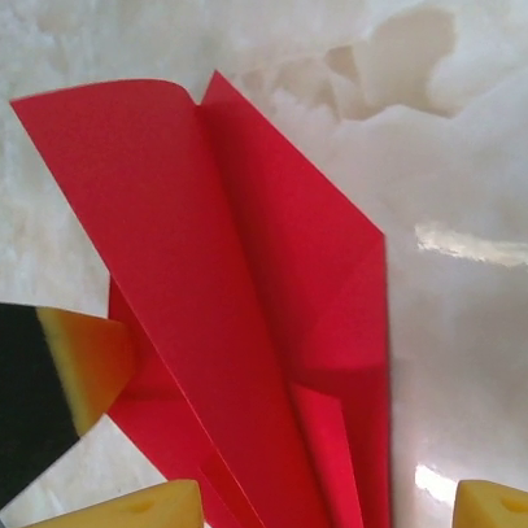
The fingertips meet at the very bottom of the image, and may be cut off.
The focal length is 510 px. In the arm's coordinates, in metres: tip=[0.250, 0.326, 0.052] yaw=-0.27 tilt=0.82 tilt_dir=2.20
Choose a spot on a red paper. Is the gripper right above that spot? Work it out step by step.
Red paper: pixel (245, 267)
Spot straight below the gripper: (439, 456)
Error right in the image: about -0.061 m
Error up in the image: about 0.051 m
Image right, in the arm's axes = (cos(yaw), sin(yaw)) = (cos(-0.27), sin(-0.27)) = (0.964, -0.267)
Image up, in the arm's axes = (-sin(yaw), cos(yaw)) = (0.267, 0.964)
Move = error right * image right + error up * image up = -0.061 * (0.964, -0.267) + 0.051 * (0.267, 0.964) = (-0.045, 0.065) m
Target = tip + move = (0.250, 0.326) + (-0.045, 0.065) = (0.205, 0.391) m
Length of the move = sqrt((-0.045)^2 + 0.065^2) = 0.079 m
Lined up (within 0.02 m)? 0.079 >= 0.02, so no
